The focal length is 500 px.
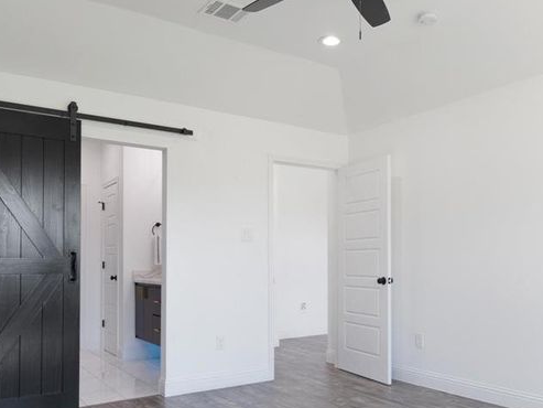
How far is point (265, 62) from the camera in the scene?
177 inches

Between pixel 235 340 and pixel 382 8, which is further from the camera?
pixel 235 340

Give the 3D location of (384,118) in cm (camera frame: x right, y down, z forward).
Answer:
(116, -86, 514)

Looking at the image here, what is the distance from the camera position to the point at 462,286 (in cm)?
425

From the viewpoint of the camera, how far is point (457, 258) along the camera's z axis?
432 centimetres

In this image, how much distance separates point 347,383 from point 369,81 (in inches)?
113

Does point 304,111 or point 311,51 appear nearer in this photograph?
point 311,51

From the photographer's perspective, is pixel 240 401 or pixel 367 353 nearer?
pixel 240 401

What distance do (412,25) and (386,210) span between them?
1.67 metres

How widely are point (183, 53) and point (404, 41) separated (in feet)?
5.81

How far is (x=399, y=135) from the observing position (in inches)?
198

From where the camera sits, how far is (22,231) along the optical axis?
3839 millimetres

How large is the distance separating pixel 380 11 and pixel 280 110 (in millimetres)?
2223

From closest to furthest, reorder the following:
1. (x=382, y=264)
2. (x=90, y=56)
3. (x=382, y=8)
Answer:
(x=382, y=8) → (x=90, y=56) → (x=382, y=264)

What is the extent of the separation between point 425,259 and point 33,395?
3.46m

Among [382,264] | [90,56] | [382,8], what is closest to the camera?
[382,8]

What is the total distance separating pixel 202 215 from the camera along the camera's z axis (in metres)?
4.67

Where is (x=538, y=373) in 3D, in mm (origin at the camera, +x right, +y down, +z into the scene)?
(2022, 1279, 3586)

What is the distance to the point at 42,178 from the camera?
3962 mm

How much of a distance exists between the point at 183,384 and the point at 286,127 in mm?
2701

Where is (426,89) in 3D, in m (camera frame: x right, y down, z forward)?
(1.39, -1.01, 4.52)

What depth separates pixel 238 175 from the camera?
16.1ft

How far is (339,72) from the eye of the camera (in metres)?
4.84
